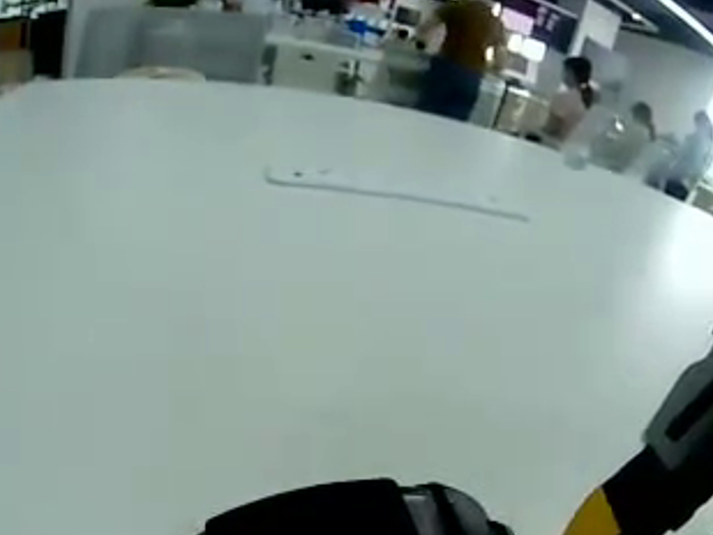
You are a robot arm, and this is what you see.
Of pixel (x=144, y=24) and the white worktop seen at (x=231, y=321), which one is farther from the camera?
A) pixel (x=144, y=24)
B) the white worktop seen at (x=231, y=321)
A
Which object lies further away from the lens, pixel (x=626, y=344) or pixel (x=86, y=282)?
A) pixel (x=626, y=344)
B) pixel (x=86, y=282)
A
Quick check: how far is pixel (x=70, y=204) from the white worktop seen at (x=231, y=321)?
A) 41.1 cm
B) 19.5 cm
B
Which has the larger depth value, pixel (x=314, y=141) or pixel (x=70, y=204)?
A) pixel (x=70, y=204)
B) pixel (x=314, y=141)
B
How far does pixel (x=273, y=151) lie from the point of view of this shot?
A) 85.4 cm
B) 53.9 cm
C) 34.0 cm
B
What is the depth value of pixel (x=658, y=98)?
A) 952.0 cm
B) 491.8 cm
B
